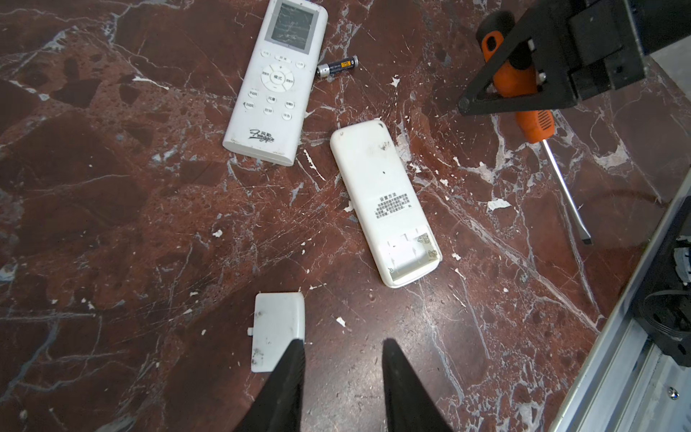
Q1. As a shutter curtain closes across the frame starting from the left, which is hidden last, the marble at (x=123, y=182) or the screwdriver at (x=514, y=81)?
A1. the screwdriver

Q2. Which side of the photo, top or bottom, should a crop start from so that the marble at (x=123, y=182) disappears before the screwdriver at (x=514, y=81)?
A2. bottom

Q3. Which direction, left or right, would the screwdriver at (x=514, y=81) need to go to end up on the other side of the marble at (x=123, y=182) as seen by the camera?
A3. left

